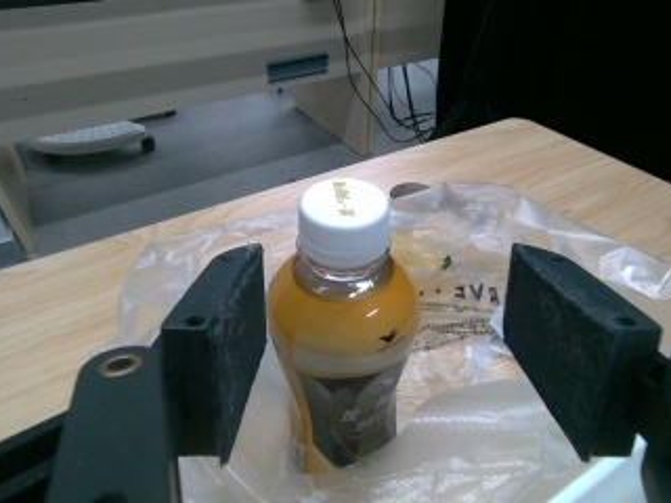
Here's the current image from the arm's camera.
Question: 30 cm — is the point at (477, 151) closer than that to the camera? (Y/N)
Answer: N

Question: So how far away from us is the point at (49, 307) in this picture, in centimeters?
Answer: 33.8

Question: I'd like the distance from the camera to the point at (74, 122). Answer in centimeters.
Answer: 121.6

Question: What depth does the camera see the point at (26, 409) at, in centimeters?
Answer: 27.3

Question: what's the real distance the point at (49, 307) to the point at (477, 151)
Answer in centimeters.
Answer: 45.1

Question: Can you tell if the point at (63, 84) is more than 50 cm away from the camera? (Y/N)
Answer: Y

